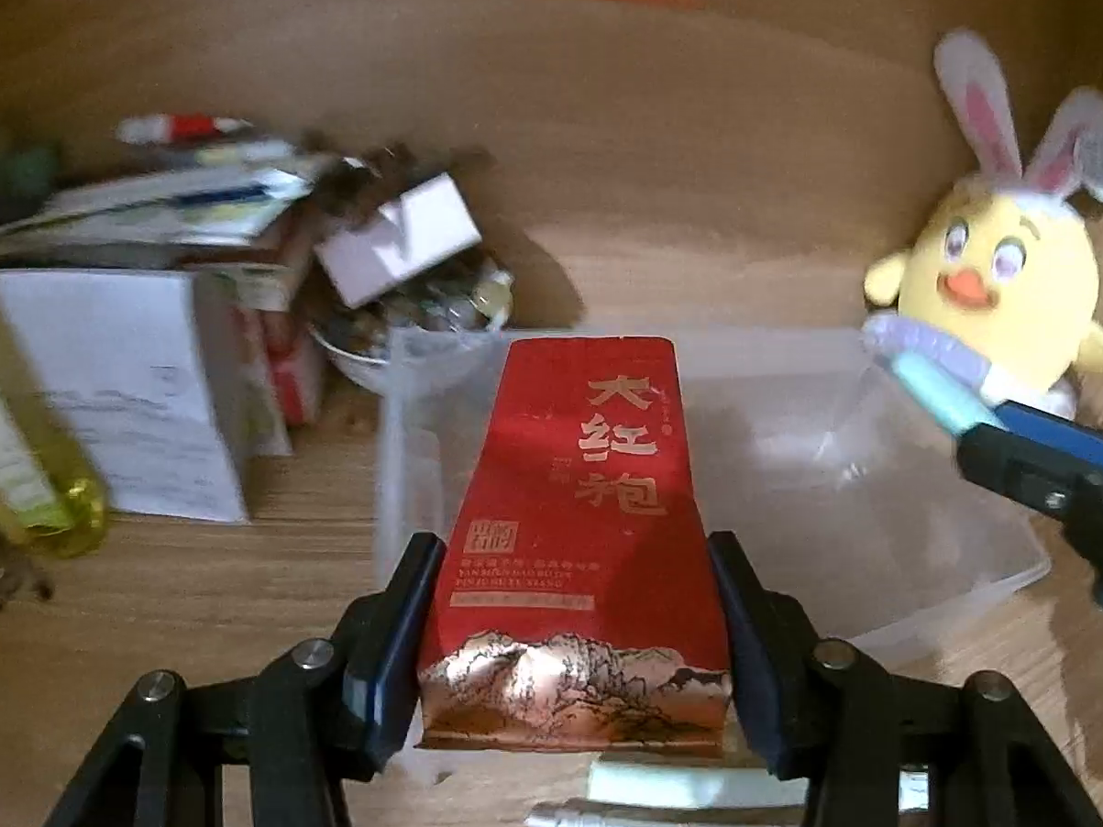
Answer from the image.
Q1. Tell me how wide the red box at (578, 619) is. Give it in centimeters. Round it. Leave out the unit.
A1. 5

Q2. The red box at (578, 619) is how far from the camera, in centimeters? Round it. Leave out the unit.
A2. 9

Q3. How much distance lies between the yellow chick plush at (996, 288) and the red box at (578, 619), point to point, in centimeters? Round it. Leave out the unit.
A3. 34

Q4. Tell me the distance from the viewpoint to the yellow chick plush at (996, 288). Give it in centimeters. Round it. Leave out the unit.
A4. 27

